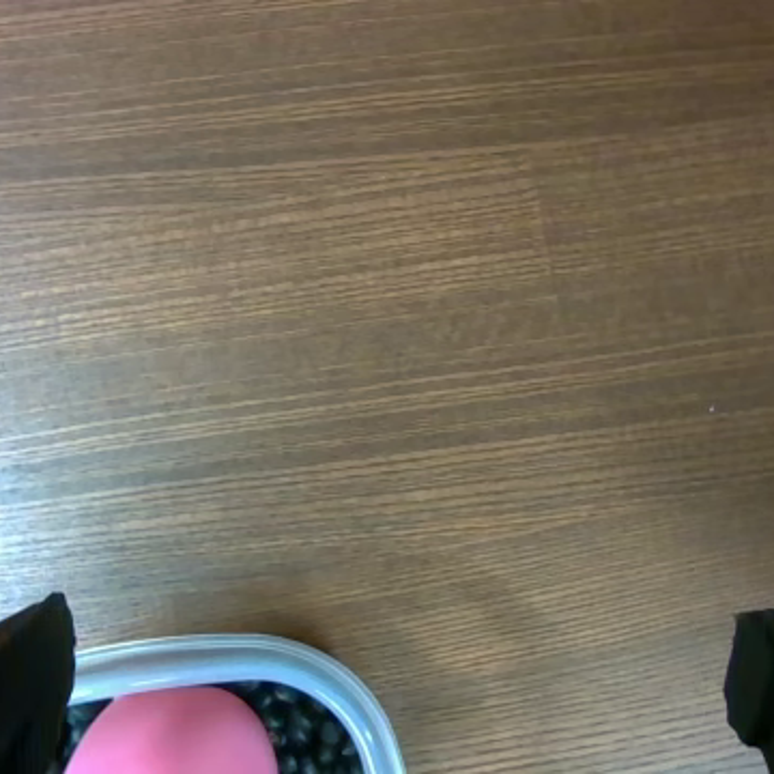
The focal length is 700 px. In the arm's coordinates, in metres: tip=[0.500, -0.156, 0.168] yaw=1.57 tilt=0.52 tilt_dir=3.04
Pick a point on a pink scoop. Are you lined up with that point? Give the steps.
Pink scoop: pixel (177, 729)
Going straight down, the gripper lands at: (386, 514)
Gap right in the picture: about -0.062 m
Gap up in the picture: about -0.056 m
Picture right, in the arm's axes = (cos(yaw), sin(yaw)) = (cos(1.57), sin(1.57)) = (0.001, 1.000)
Picture up, in the arm's axes = (-sin(yaw), cos(yaw)) = (-1.000, 0.001)
Move = gap right * picture right + gap up * picture up = -0.062 * (0.001, 1.000) + (-0.056) * (-1.000, 0.001) = (0.056, -0.062) m
Goal = tip + move = (0.500, -0.156) + (0.056, -0.062) = (0.556, -0.218) m
Distance to move = sqrt(0.056^2 + (-0.062)^2) = 0.084 m
Lined up (within 0.02 m)? 0.084 >= 0.02, so no
